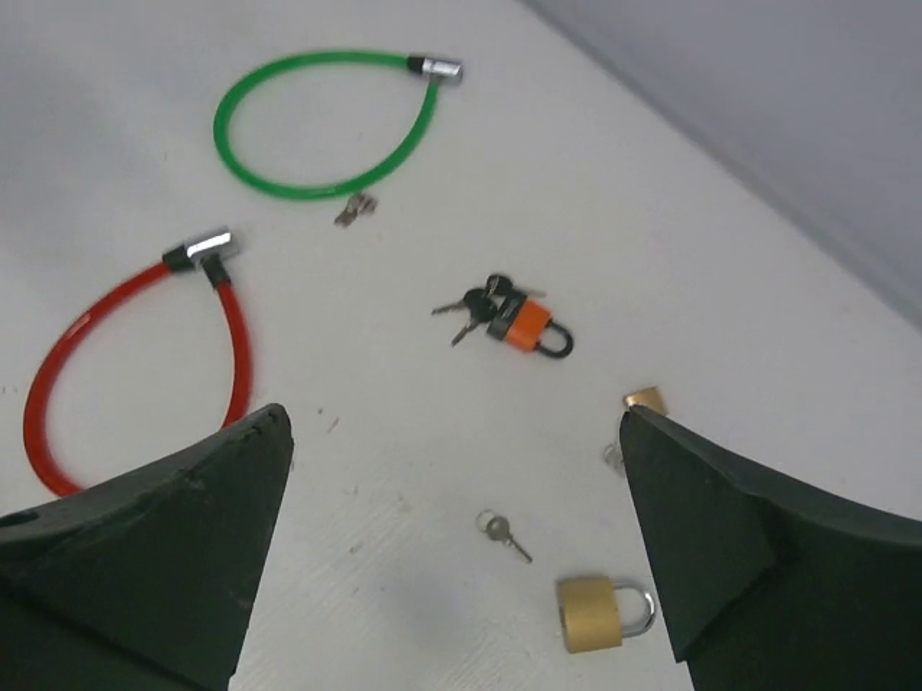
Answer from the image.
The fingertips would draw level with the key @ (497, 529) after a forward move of 0.087 meters.
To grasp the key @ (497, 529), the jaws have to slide right.
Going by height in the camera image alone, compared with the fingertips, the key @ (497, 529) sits lower.
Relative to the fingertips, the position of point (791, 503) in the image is lower.
